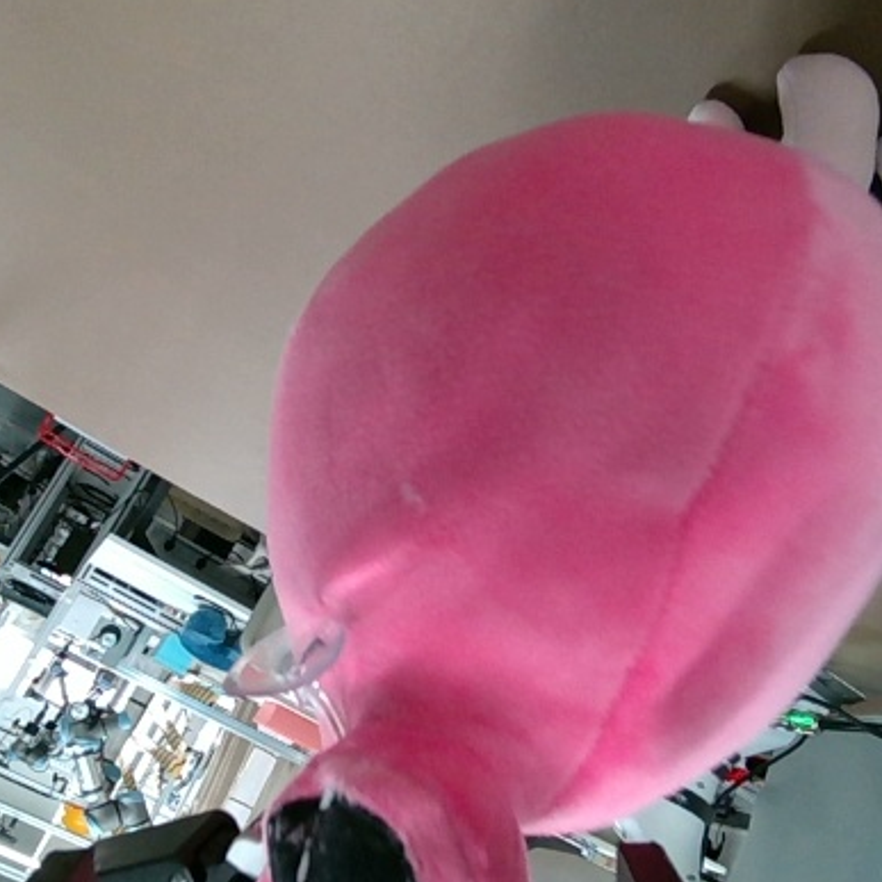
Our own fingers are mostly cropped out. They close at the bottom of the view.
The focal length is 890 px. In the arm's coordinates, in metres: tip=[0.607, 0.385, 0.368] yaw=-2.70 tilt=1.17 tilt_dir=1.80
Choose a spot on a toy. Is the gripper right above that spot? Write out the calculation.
Toy: at (609, 409)
Going straight down, the gripper lands at: (426, 714)
Error right in the image: about 0.008 m
Error up in the image: about 0.021 m
Image right, in the arm's axes = (cos(yaw), sin(yaw)) = (cos(-2.70), sin(-2.70)) = (-0.904, -0.427)
Image up, in the arm's axes = (-sin(yaw), cos(yaw)) = (0.427, -0.904)
Move = error right * image right + error up * image up = 0.008 * (-0.904, -0.427) + 0.021 * (0.427, -0.904) = (0.002, -0.022) m
Target = tip + move = (0.607, 0.385) + (0.002, -0.022) = (0.609, 0.363) m
Length of the move = sqrt(0.002^2 + (-0.022)^2) = 0.022 m
Lined up (within 0.02 m)? 0.022 >= 0.02, so no
